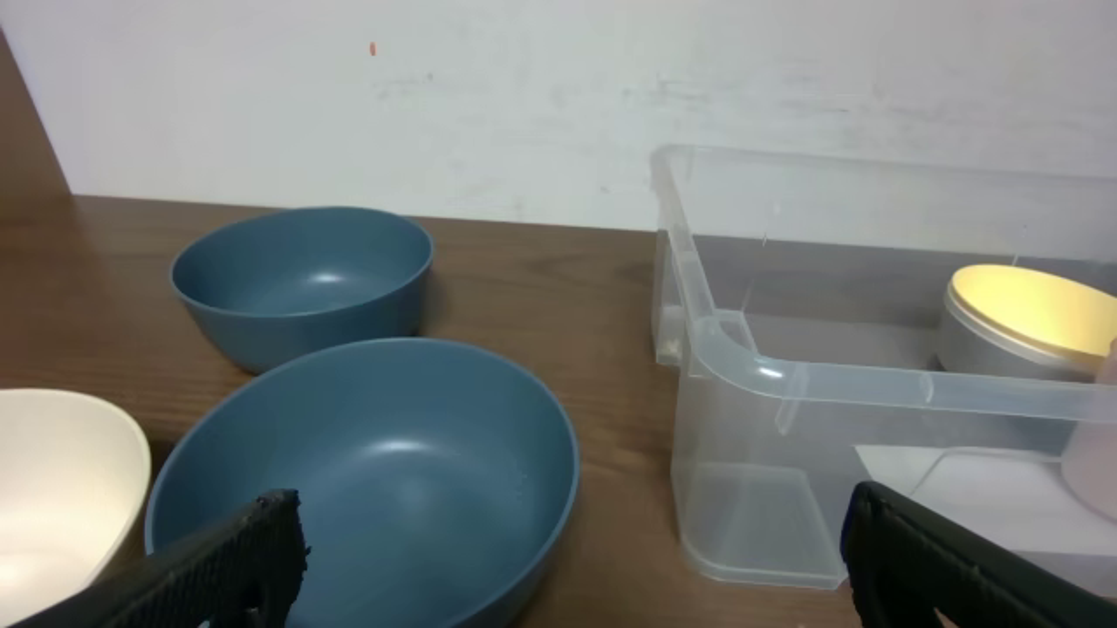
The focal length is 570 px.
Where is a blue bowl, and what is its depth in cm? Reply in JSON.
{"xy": [301, 281], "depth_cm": 46.1}
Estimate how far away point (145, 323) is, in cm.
41.9
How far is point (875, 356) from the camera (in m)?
0.428
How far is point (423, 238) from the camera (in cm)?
42.5
